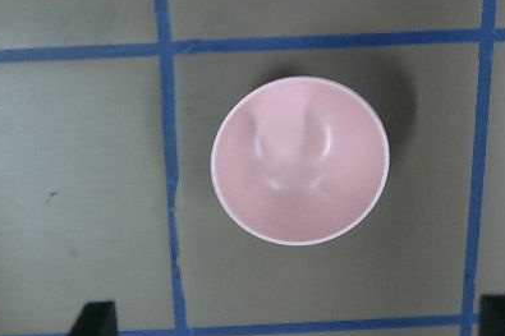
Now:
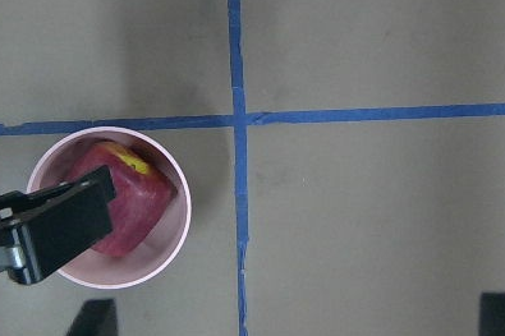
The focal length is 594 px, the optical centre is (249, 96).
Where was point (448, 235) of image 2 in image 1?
[395, 172]
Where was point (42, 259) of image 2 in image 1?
moved
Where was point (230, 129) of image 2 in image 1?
[156, 59]
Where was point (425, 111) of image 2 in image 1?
[374, 39]
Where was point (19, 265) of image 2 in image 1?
moved
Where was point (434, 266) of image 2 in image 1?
[379, 204]
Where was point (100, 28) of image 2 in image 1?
out of view
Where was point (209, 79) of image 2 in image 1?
[129, 3]
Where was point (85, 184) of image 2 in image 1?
moved
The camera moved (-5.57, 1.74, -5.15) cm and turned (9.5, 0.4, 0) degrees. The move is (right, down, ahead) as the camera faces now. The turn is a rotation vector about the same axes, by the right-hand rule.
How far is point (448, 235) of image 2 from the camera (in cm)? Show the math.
Same point in image 1: (395, 172)
Lens distortion: small
Corrected for the turn = (395, 172) rotated by (-9.5, -0.4, 0) degrees = (396, 275)
Parallax in x = 396 - 448 = -52 px
Pixels from centre = 396 - 249 = 147 px
Depth = (focal length · move right - pixels from centre · move ahead) / parallax = (594 · (-5.57) - 147 · (-5.15)) / (-52) = (-3308.58 - (-757.05)) / (-52) = -2551.53 / (-52) = 49.1 cm
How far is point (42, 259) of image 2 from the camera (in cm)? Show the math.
Same point in image 1: it moved, so can't triangulate
Estimated depth ≈ 26.4 cm
